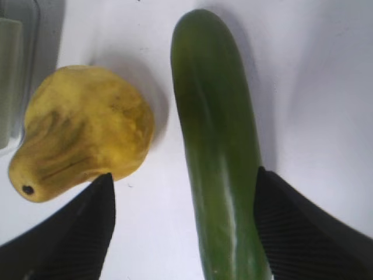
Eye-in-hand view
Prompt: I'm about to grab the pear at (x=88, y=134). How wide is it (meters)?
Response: 0.068 m.

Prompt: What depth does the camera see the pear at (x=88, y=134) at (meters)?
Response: 0.145 m.

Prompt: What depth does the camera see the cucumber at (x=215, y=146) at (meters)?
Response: 0.145 m.

